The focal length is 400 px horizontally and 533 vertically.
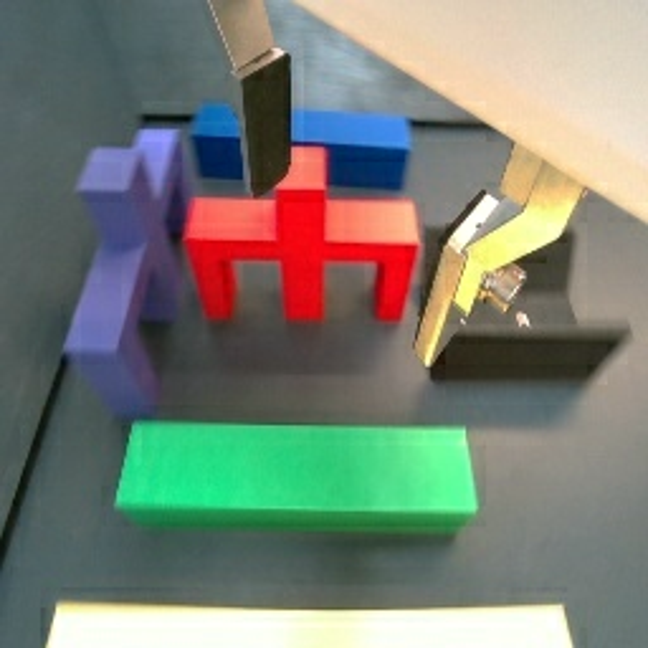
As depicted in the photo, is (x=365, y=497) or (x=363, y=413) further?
(x=363, y=413)

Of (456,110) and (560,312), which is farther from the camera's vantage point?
(456,110)

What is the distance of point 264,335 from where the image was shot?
308mm

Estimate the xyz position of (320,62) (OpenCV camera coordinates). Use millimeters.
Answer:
(4, -206, 409)

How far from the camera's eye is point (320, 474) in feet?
0.73

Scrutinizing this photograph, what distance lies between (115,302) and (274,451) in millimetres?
117

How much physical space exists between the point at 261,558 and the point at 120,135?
0.33 metres

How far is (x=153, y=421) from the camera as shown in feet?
0.91

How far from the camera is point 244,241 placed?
0.26 metres

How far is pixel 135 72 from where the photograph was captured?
414 millimetres

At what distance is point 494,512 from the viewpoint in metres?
0.25

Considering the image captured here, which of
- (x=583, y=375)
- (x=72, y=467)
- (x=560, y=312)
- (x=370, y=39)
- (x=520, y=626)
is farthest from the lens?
(x=560, y=312)

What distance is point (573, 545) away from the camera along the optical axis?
0.795 ft

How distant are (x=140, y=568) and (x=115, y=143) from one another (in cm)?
29.9

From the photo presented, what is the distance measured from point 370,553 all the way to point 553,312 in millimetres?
204

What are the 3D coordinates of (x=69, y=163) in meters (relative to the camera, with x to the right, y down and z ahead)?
(-0.212, -0.106, 0.338)

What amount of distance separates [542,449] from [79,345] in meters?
0.30

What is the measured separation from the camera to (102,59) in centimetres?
39.6

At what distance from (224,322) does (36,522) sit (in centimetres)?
15.5

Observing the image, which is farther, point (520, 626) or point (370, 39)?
point (520, 626)

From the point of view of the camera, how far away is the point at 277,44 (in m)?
0.41

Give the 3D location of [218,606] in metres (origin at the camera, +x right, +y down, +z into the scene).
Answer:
(-0.056, 0.121, 0.227)

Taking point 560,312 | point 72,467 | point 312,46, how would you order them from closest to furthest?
point 72,467 < point 560,312 < point 312,46
